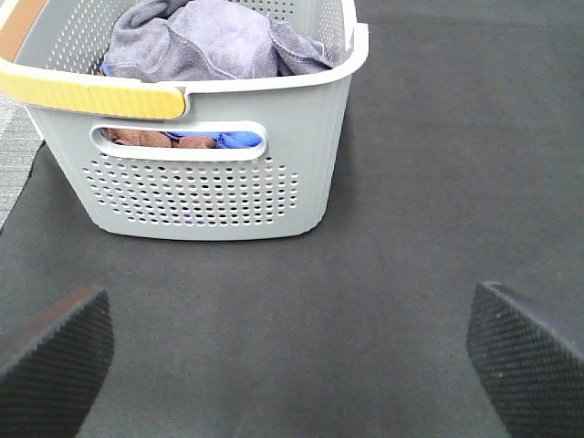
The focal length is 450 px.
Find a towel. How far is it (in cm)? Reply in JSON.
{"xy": [211, 41], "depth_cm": 50.2}
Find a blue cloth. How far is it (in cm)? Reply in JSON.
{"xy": [239, 140], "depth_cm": 42.6}
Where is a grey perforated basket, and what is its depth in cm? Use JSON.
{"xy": [202, 182], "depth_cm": 35.3}
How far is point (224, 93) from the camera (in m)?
0.282
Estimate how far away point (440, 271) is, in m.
0.418
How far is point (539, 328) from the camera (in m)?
0.093
